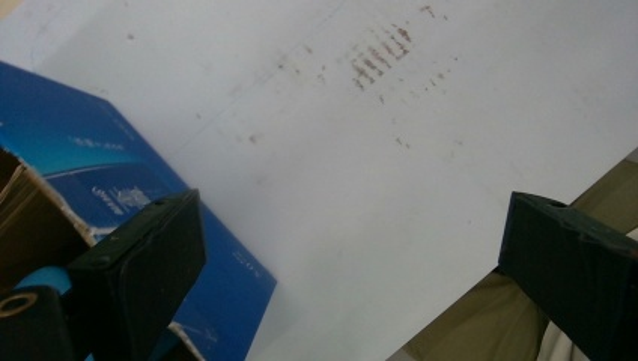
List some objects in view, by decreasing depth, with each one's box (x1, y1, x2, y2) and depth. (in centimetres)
- olive green fabric: [403, 161, 638, 361]; 42.7 cm
- blue cardboard box: [0, 62, 275, 359]; 20.7 cm

